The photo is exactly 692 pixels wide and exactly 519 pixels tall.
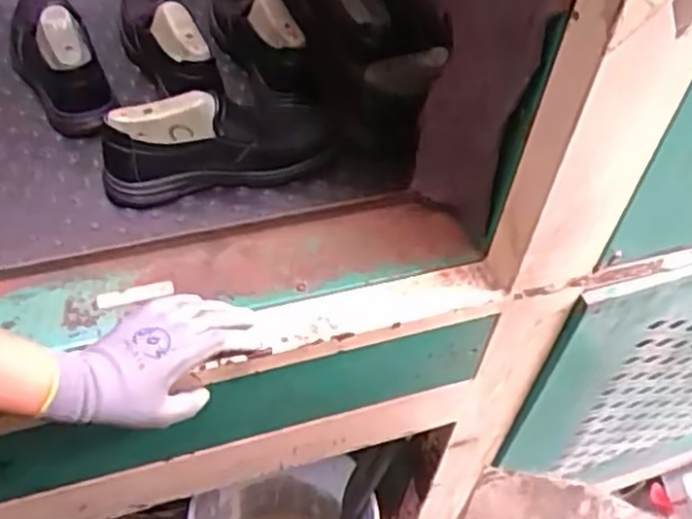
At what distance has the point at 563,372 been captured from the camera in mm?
901

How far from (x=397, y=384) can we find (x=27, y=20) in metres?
0.696

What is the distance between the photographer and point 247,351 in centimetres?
66.4

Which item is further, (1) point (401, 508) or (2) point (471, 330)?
(1) point (401, 508)

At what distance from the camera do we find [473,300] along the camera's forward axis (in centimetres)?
73.4

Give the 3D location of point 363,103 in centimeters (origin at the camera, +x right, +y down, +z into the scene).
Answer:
(2.1, -18.3, 85.6)

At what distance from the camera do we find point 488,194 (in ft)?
2.496

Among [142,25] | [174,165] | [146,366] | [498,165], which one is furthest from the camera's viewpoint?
[142,25]

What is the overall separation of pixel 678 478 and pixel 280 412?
111.2 cm

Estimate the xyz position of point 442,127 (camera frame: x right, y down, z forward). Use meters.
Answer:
(0.096, -0.130, 0.722)

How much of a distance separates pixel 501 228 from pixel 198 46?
431mm

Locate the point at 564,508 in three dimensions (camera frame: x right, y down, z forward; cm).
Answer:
(23.8, 27.2, 79.9)

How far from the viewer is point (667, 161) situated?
2.233 feet

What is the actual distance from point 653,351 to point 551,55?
54.9 cm

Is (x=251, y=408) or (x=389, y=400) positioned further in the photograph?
(x=389, y=400)

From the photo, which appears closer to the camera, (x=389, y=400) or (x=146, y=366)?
(x=146, y=366)

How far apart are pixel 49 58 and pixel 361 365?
52.8 cm

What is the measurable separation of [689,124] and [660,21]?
6.17 inches

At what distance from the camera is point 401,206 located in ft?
2.644

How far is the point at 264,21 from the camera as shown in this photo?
37.48 inches

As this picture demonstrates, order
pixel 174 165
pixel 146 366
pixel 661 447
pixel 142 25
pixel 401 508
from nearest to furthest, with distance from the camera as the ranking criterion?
pixel 146 366 < pixel 174 165 < pixel 142 25 < pixel 401 508 < pixel 661 447

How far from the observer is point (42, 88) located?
92.6cm

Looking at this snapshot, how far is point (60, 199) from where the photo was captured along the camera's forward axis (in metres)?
0.823
